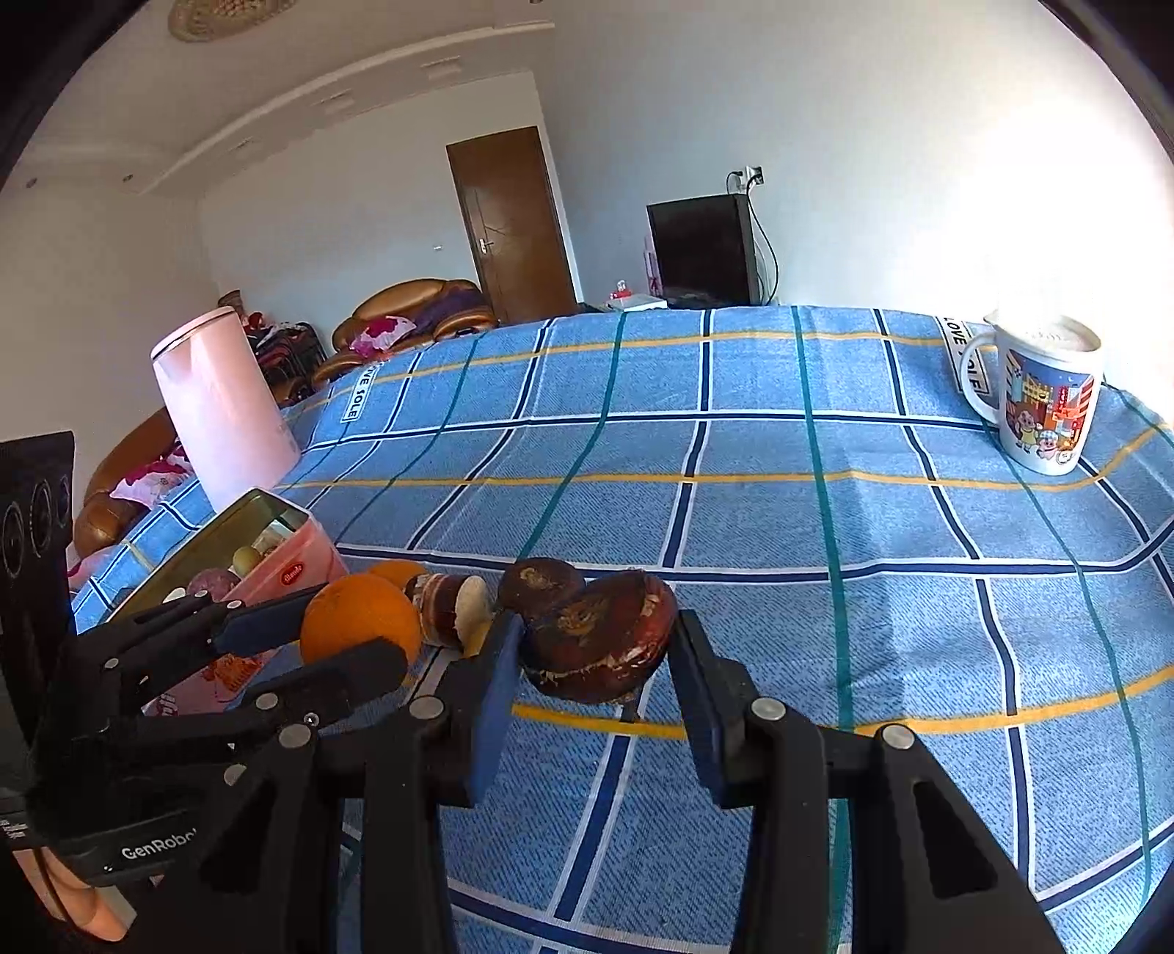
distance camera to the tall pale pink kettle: 36.1 cm
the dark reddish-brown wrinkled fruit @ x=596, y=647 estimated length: 4.0 cm
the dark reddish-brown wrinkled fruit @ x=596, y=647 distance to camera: 10.0 cm
